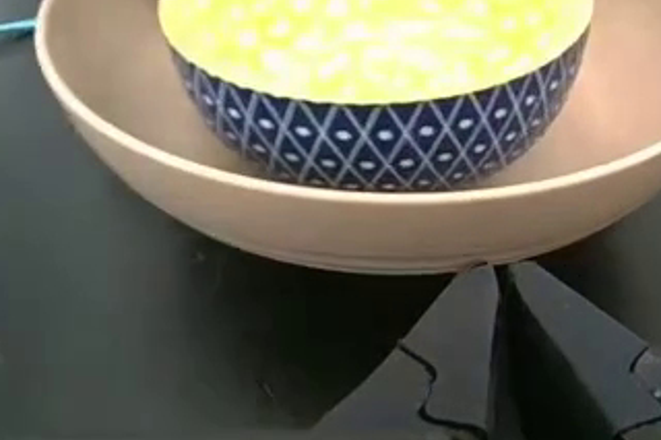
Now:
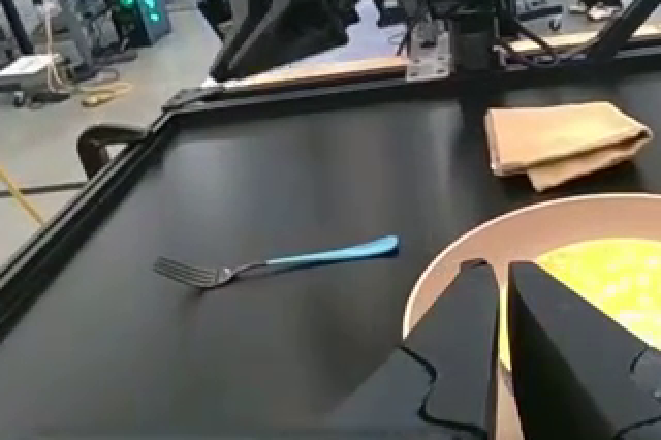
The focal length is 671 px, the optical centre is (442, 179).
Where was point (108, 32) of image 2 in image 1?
out of view
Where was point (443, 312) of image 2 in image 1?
on the gripper
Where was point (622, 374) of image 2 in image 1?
on the gripper
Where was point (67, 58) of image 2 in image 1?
out of view
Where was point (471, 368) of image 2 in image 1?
on the gripper
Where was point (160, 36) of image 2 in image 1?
out of view
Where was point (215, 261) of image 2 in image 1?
out of view
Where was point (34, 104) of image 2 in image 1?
out of view
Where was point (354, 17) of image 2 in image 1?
out of view
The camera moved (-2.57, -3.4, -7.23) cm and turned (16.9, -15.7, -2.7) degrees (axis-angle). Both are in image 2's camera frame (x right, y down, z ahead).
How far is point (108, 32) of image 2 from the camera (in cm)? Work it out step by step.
Match in image 1: out of view, so can't triangulate
Estimated depth ≈ 467.3 cm
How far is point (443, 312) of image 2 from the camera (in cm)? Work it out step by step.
Match in image 1: it moves with the camera, so can't triangulate
Estimated depth ≈ 8.4 cm
